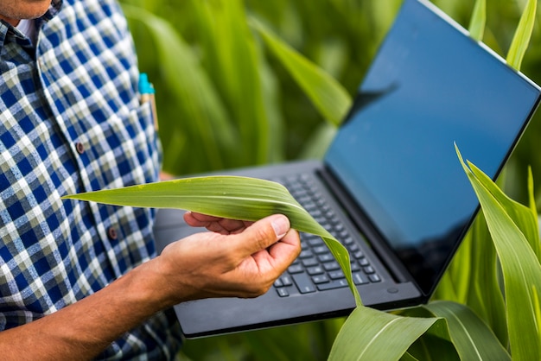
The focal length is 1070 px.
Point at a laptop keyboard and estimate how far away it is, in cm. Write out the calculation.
Position in the image: (316, 250)
Edge pixels: (302, 174), (330, 288)
Size in pixels = √((330 − 302)² + (288 − 174)²) = 117 px
True size ≈ 15.6 cm
Distance = focal length × true size ÷ size in pixels = 1070 × 15.6 ÷ 117 = 142.7 cm
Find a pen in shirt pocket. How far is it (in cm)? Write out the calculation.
Position in the image: (148, 95)
Edge pixels: (141, 72), (157, 128)
Size in pixels = √((157 − 141)² + (128 − 72)²) = 58 px
True size ≈ 8.7 cm
Distance = focal length × true size ÷ size in pixels = 1070 × 8.7 ÷ 58 = 160.5 cm
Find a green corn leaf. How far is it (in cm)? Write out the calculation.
Position in the image: (225, 205)
Edge pixels: (62, 197), (345, 249)
Size in pixels = √((345 − 62)² + (249 − 197)²) = 288 px
True size ≈ 32.5 cm
Distance = focal length × true size ÷ size in pixels = 1070 × 32.5 ÷ 288 = 120.7 cm
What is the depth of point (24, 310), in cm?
136.1
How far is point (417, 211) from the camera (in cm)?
142.6
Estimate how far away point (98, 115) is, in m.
1.529
